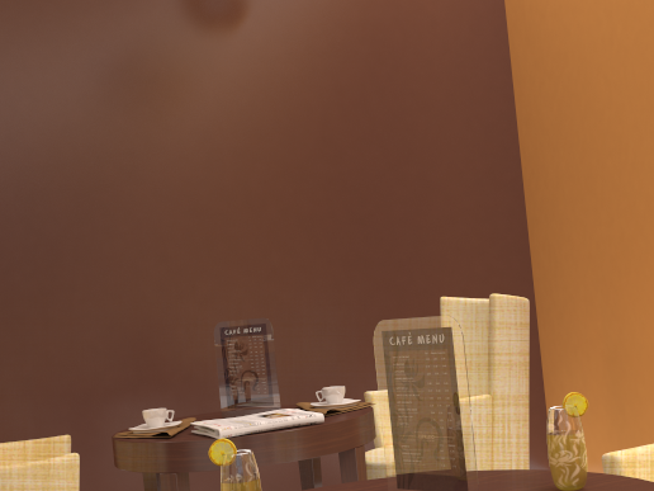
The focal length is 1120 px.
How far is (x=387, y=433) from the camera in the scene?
1972 millimetres

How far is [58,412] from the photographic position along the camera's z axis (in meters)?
4.97

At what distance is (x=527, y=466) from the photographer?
4.01 meters

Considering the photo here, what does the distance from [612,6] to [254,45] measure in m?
1.72

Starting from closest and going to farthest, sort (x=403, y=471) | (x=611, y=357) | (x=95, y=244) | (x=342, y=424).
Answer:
(x=403, y=471), (x=342, y=424), (x=611, y=357), (x=95, y=244)

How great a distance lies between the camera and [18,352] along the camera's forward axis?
494 centimetres

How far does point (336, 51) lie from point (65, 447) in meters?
2.45

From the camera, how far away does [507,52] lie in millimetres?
5580

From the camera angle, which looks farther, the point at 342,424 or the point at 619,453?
the point at 342,424

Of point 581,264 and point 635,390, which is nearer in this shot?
point 635,390

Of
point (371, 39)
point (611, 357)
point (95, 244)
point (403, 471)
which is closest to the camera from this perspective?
point (403, 471)

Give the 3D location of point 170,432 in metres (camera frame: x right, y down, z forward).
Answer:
(-0.48, 0.57, 3.44)

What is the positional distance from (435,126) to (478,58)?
0.41 metres

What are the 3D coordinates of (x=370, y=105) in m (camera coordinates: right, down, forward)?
(0.21, -0.67, 5.43)

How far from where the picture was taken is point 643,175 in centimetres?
429

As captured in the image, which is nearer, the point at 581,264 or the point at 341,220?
the point at 581,264

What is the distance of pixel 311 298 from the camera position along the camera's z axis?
209 inches

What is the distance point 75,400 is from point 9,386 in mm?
291

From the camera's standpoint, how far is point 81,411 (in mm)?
5004

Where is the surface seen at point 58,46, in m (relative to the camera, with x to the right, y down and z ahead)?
(-1.21, -0.89, 5.09)

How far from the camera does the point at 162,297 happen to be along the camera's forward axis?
5.14 meters

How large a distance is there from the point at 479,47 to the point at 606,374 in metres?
1.77

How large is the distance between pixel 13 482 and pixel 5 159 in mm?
2141
